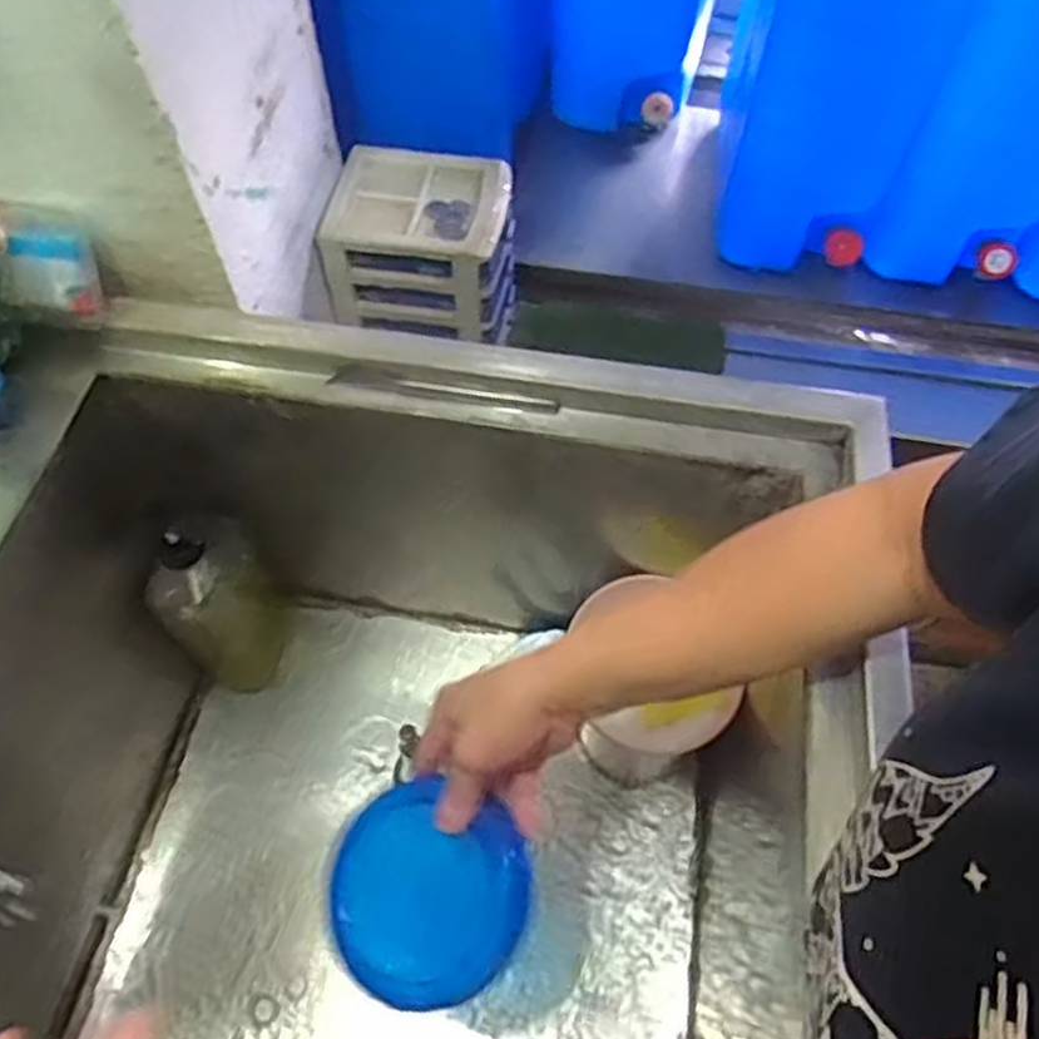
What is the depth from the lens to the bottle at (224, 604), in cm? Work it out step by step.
Edges: (161, 533), (276, 674)
Physical size across the line of sight ≈ 16.9 cm
Size in the image = sqrt((276 - 161)^2 + (674 - 533)^2) = 182 px
Focal length ≈ 890 px
Distance = focal length * physical size / size in the image = 890 * 16.9 / 182 = 82.6 cm
